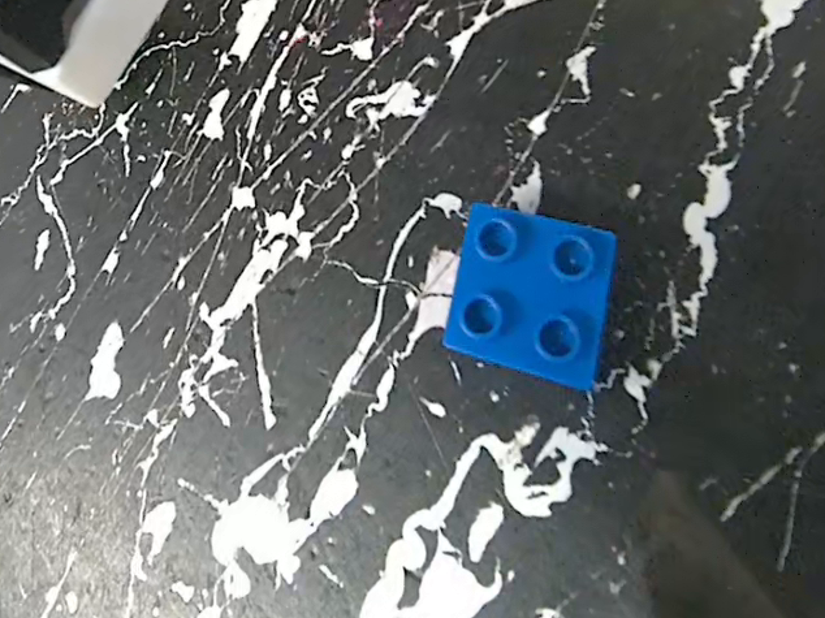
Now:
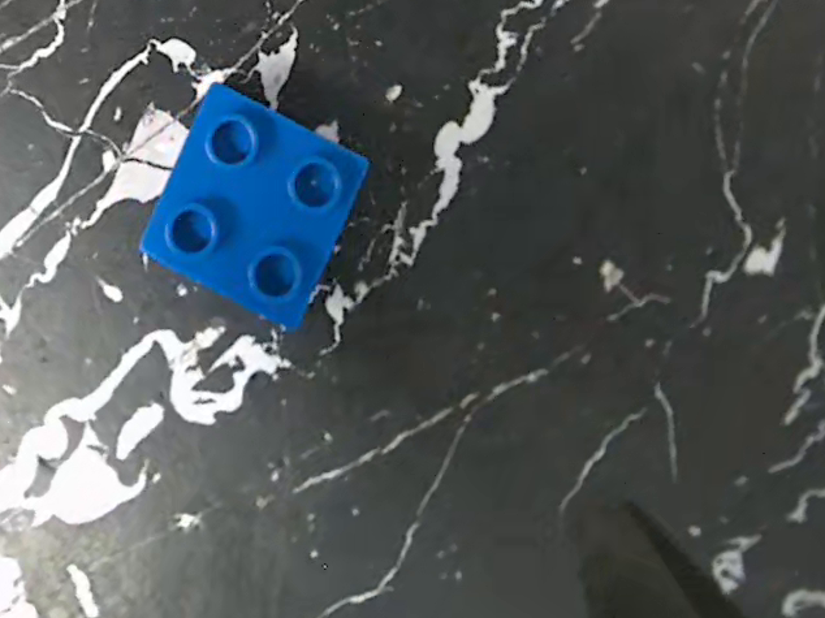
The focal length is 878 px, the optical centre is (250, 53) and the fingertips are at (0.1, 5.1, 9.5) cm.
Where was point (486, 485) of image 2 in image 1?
out of view
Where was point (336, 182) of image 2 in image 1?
[589, 252]
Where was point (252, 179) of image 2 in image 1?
[520, 267]
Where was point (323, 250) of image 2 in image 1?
[596, 317]
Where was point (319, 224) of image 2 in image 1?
[584, 290]
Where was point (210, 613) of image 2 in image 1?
out of view
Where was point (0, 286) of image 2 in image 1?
[346, 420]
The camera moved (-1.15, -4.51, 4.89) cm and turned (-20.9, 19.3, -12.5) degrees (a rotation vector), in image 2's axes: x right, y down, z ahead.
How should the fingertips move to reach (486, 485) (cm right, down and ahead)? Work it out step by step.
Same point in image 1: out of view, so can't triangulate
Depth by eye ≈ 17.0 cm
Right of the camera ≈ 4.6 cm
Down from the camera ≈ 7.8 cm
Offset = (right, down, depth) - fingertips = (4.6, 7.8, 17.0) - (0.1, 5.1, 9.5) = (4.5, 2.7, 7.5) cm
If I closed now, would that point be between the fingertips? no
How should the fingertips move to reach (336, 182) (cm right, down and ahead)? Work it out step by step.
Same point in image 1: (589, 252)
Lens distortion: small
Without the rotation = (589, 252) rotated by (20.9, -19.3, 12.5) degrees = (261, -43)
Parallax in y = -43 - 182 = -225 px
Pixels from centre = -43 - 53 = -96 px
Depth = (focal length * move down - pixels from centre * move ahead) / parallax = (878 * (-4.51) - (-96) * 4.89) / (-225) = (-3959.78 - (-469.44)) / (-225) = -3490.34 / (-225) = 15.5 cm
Right of the camera ≈ 1.5 cm
Down from the camera ≈ 2.1 cm
Offset = (right, down, depth) - fingertips = (1.5, 2.1, 15.5) - (0.1, 5.1, 9.5) = (1.4, -3.0, 6.0) cm
If I closed now, would that point be between the fingertips? no
